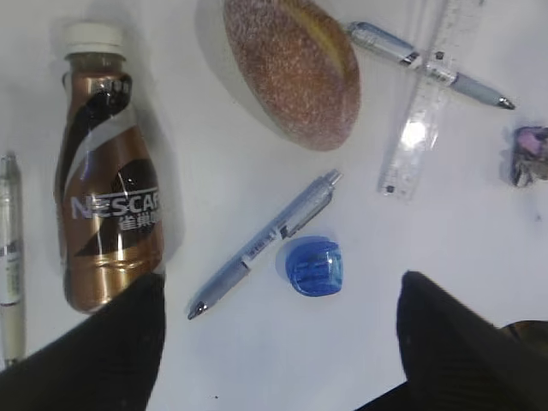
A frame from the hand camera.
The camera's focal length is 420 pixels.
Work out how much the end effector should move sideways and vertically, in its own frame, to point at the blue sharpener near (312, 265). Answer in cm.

2.3 cm to the right and 8.0 cm down

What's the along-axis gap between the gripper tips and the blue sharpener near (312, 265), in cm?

roughly 15.3 cm

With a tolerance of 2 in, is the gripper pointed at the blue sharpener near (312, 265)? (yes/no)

no

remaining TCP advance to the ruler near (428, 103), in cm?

roughly 20.4 cm

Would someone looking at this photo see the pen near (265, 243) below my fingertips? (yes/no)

no

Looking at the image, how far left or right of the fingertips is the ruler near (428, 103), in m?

0.106 m to the right

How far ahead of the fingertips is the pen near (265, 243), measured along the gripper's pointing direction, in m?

roughly 0.158 m

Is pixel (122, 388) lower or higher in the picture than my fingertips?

lower

